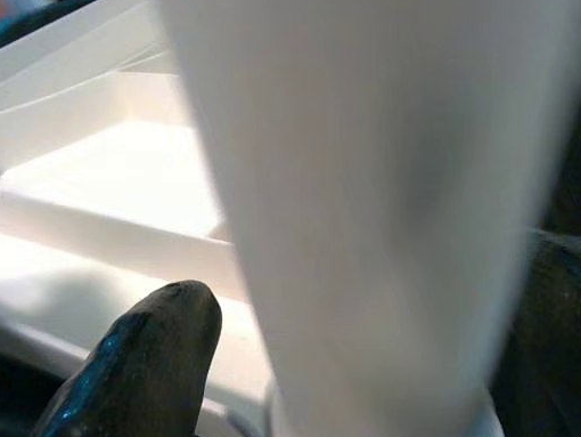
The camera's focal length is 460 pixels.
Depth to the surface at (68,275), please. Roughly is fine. It's about 20 cm away.
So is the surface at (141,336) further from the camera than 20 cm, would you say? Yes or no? no
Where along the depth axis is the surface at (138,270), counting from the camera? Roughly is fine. 19 cm from the camera.
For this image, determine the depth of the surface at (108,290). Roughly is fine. The camera is 19 cm from the surface at (108,290).
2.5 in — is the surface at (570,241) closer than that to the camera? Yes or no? no
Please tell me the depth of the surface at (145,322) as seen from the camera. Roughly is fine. The surface at (145,322) sits about 8 cm away.
